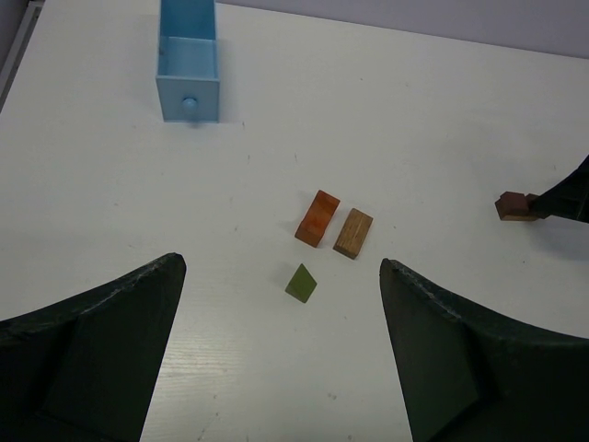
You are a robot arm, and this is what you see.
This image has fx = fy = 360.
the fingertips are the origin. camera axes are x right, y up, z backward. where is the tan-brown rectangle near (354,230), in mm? [80, 9, -296]
